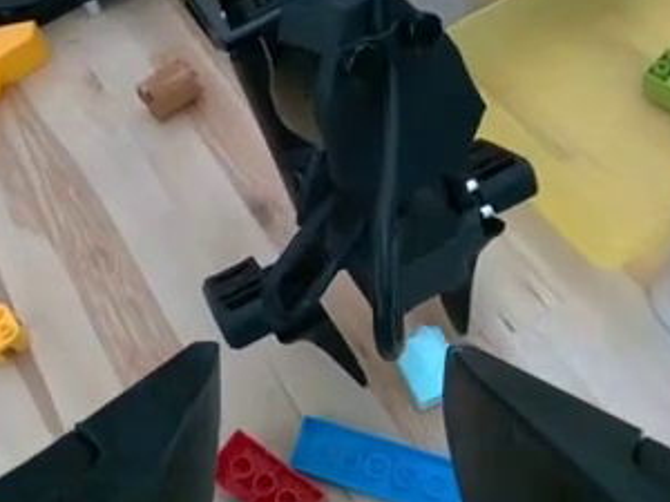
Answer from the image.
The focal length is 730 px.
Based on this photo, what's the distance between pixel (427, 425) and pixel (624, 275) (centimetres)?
15.8
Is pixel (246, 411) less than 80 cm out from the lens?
yes
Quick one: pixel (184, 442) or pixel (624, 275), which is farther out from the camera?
pixel (624, 275)
